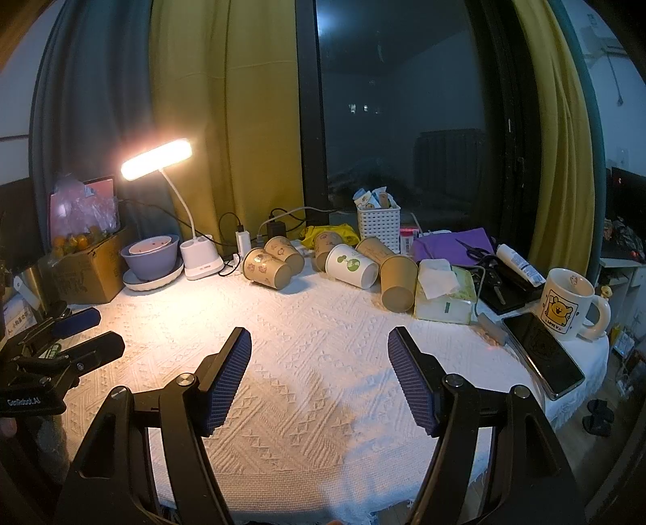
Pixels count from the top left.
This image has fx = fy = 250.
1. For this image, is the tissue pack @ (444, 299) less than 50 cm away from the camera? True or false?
true
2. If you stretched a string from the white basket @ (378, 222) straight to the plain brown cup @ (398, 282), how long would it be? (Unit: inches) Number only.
9.4
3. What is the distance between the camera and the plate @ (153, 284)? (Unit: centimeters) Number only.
48.4
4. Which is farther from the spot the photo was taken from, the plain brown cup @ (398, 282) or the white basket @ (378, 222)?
white basket
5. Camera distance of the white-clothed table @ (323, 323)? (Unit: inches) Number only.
15.0
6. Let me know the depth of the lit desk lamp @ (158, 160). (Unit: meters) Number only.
0.380
